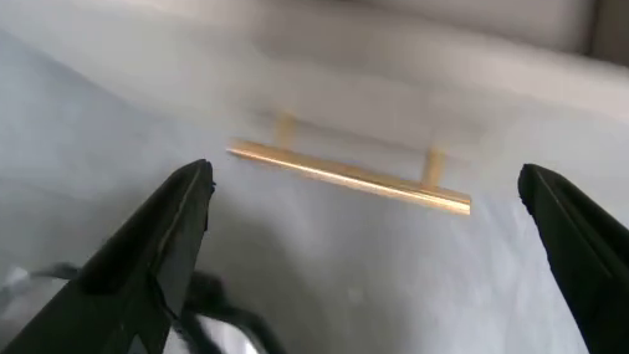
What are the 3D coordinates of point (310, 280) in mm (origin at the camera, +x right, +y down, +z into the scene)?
(-3, 77, 305)

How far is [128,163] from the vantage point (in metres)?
0.317

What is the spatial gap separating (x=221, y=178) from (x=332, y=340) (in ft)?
0.488

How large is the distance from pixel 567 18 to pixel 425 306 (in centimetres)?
25.1

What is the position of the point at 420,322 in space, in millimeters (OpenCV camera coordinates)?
(79, 108, 296)

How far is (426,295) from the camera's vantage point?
0.298 meters

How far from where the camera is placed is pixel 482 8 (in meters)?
0.324

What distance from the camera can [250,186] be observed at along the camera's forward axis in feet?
1.037

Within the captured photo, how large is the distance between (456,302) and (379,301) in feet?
0.189

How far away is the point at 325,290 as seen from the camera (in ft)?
0.995

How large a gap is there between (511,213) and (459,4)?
17.4 cm

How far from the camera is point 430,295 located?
297 millimetres

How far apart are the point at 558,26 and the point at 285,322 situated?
31.6cm

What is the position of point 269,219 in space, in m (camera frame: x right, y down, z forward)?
(-0.034, 0.032, 0.312)

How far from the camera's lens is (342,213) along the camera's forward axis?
30.9cm

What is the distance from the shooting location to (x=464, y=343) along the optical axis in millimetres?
291

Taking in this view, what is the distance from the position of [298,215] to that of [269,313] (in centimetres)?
7.6

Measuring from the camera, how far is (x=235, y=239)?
0.311 meters
